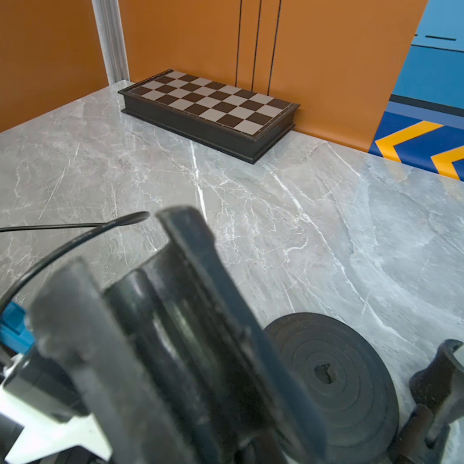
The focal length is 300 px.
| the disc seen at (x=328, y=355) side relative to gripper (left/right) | Right |
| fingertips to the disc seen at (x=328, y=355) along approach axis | 4 in |
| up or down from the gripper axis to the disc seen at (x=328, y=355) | Down |
